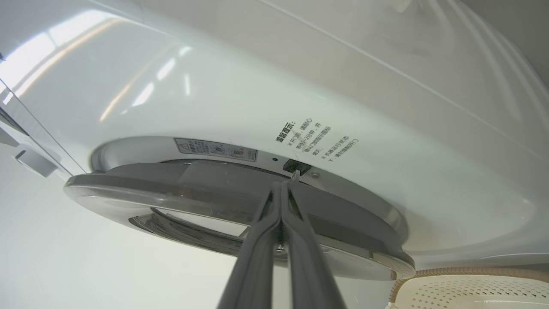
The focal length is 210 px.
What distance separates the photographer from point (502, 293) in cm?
32.2
